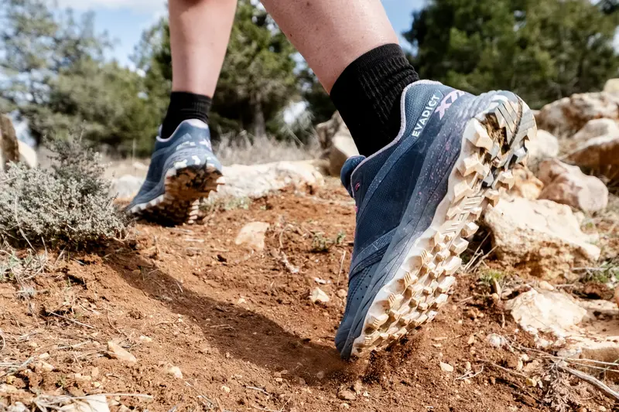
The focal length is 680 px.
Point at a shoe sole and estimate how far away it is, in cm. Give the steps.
Pixel: (451, 225)
Edge pixels: (365, 355), (523, 102)
Size in pixels = √((523 - 365)² + (355 - 102)²) = 298 px
Actual size ≈ 25.8 cm
Distance = focal length · actual size / size in pixels = 680 · 25.8 / 298 = 58.9 cm
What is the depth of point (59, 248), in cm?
74.6
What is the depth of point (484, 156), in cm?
57.3
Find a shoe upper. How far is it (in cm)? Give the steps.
Pixel: (401, 192)
Edge pixels: (336, 343), (445, 86)
Size in pixels = √((445 - 336)² + (343 - 86)²) = 279 px
Actual size ≈ 25.5 cm
Distance = focal length · actual size / size in pixels = 680 · 25.5 / 279 = 62.2 cm
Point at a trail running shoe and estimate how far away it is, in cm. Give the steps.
Pixel: (425, 206)
Edge pixels: (349, 356), (483, 94)
Size in pixels = √((483 - 349)² + (356 - 94)²) = 294 px
Actual size ≈ 26.1 cm
Distance = focal length · actual size / size in pixels = 680 · 26.1 / 294 = 60.4 cm
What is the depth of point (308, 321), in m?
0.751
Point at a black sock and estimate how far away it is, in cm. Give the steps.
Pixel: (374, 96)
Edge pixels: (360, 152), (386, 45)
Size in pixels = √((386 - 360)² + (152 - 45)²) = 110 px
Actual size ≈ 10.5 cm
Distance = focal length · actual size / size in pixels = 680 · 10.5 / 110 = 64.9 cm
